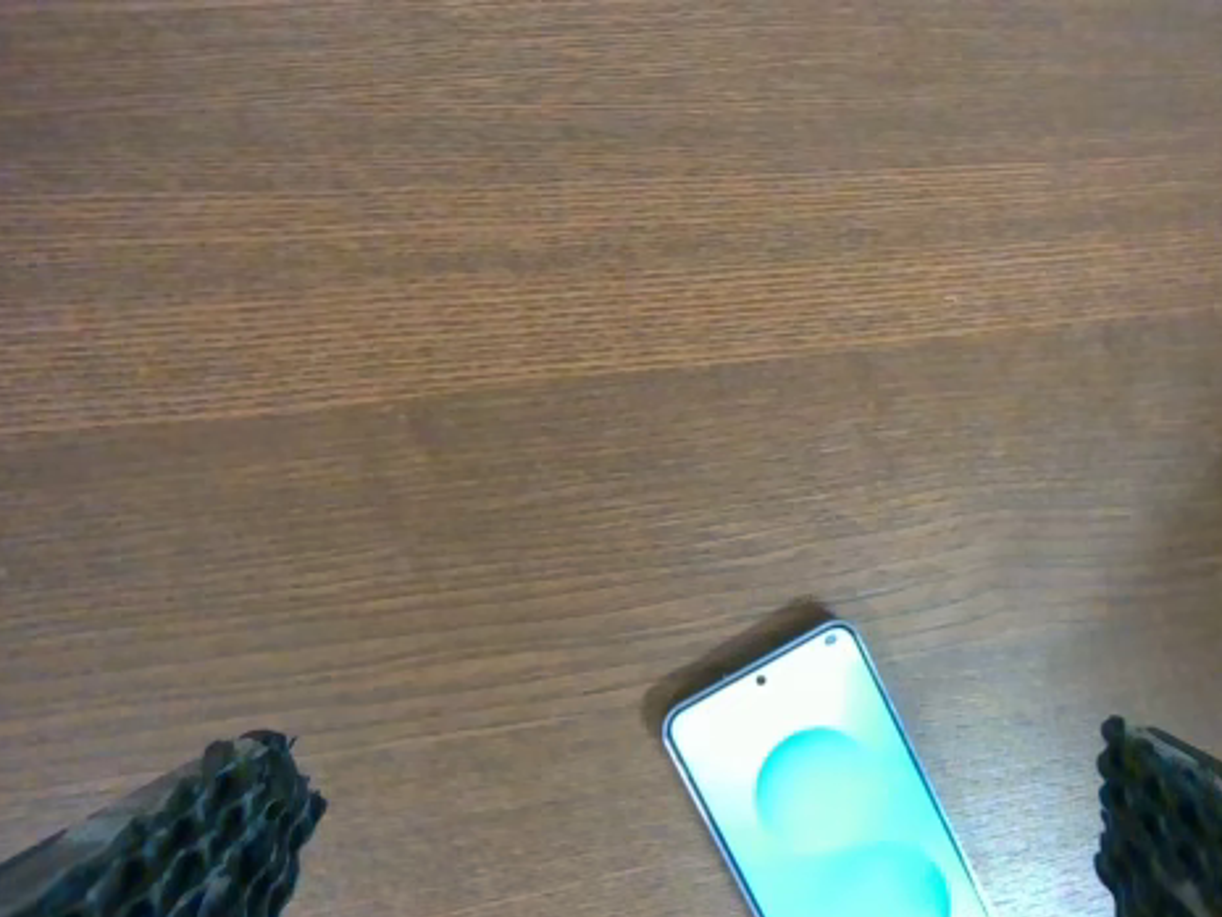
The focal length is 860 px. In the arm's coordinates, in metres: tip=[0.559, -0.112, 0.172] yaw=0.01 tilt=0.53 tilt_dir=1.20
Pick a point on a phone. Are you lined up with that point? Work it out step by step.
Phone: at (789, 739)
Going straight down, the gripper lands at: (589, 601)
Error right in the image ~ 0.064 m
Error up in the image ~ -0.044 m
Image right, in the arm's axes = (cos(yaw), sin(yaw)) = (cos(0.01), sin(0.01)) = (1.000, 0.010)
Image up, in the arm's axes = (-sin(yaw), cos(yaw)) = (-0.010, 1.000)
Move = error right * image right + error up * image up = 0.064 * (1.000, 0.010) + (-0.044) * (-0.010, 1.000) = (0.064, -0.043) m
New position = tip + move = (0.559, -0.112) + (0.064, -0.043) = (0.623, -0.155) m
Distance to move = sqrt(0.064**2 + (-0.043)**2) = 0.077 m
Lined up (within 0.02 m)? 0.077 >= 0.02, so no
